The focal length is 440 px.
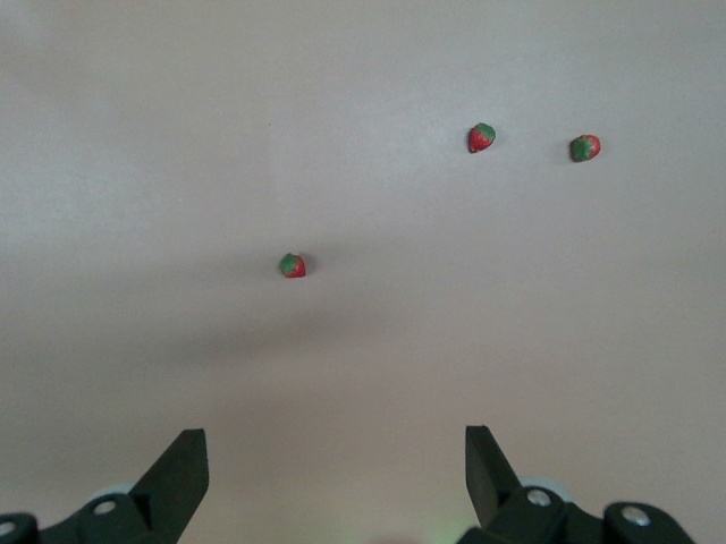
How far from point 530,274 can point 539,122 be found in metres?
0.201

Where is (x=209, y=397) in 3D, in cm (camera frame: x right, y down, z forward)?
(-23.4, 18.5, 65.4)

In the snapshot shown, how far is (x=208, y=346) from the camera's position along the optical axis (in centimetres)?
63.9

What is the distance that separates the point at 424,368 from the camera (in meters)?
0.637

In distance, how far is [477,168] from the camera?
577mm

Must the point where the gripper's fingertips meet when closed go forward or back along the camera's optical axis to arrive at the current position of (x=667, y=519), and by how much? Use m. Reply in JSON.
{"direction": "back", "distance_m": 0.069}

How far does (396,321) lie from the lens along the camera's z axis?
2.048 feet

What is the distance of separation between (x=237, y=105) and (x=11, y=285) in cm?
42.2

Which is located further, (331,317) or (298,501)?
(298,501)

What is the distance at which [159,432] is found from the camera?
66.7 centimetres

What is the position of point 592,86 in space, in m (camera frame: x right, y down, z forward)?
(0.288, -0.238, 0.552)

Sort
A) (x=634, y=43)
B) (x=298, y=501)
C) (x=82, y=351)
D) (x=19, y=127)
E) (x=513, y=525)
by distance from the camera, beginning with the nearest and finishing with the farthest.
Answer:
(x=513, y=525), (x=634, y=43), (x=19, y=127), (x=82, y=351), (x=298, y=501)

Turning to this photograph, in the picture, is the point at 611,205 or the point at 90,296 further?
the point at 90,296

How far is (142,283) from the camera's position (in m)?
0.623

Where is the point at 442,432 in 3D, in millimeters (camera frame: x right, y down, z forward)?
(115, 238, 656)

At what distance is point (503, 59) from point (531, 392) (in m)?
0.459

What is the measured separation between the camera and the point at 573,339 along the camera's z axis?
24.50 inches

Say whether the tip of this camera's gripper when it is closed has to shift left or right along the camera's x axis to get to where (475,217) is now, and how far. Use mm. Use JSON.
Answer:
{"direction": "right", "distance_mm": 159}

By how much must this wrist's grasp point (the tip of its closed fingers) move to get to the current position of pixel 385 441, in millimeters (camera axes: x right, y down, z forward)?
(40, 194, 498)

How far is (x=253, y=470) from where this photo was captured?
2.219 feet

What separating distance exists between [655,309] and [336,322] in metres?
0.448

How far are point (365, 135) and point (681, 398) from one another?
591 mm

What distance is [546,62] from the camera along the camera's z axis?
1.798 feet

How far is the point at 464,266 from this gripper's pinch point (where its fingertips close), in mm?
470

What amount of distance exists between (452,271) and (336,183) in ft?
0.651

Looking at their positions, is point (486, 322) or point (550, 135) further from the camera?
point (486, 322)

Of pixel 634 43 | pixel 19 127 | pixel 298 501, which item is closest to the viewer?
pixel 634 43
